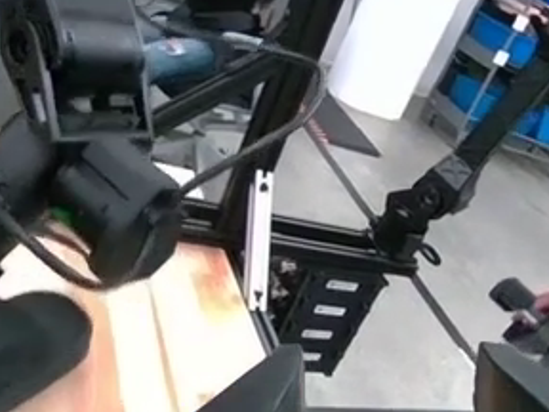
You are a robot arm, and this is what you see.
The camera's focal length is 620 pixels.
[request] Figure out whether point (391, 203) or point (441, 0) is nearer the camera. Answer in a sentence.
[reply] Between point (441, 0) and point (391, 203), the one more in the foreground is point (391, 203).
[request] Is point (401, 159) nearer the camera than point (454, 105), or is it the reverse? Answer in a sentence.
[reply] Of point (401, 159) and point (454, 105), the one in front from the camera's view is point (401, 159).
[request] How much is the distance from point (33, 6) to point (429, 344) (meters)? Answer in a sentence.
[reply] The Euclidean distance from point (33, 6) to point (429, 344) measures 2.47 meters.
